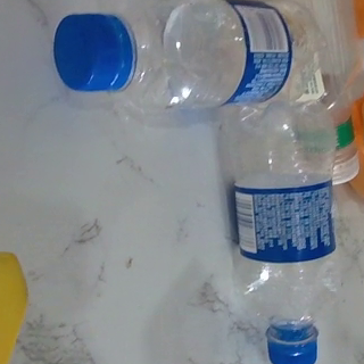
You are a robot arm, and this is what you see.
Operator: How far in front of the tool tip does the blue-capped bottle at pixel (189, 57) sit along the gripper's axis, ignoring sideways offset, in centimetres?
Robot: Roughly 11.5 cm.
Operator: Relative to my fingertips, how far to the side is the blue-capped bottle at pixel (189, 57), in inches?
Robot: Left by 1.0 in.
